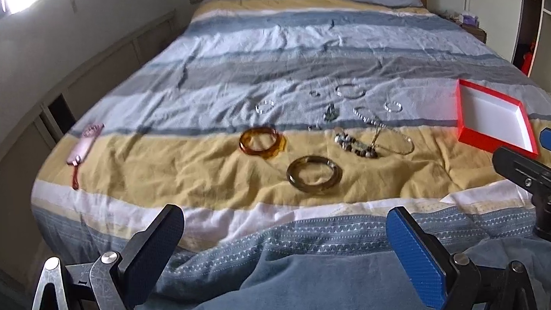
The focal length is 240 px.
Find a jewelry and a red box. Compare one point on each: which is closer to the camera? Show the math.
Jewelry: at (293, 168), depth ≈ 36.5 cm
Red box: at (489, 117), depth ≈ 41.6 cm
Compare the depths: 36.5 < 41.6
Answer: jewelry
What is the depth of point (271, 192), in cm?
34.1
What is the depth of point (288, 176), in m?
0.349
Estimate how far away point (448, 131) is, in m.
0.406
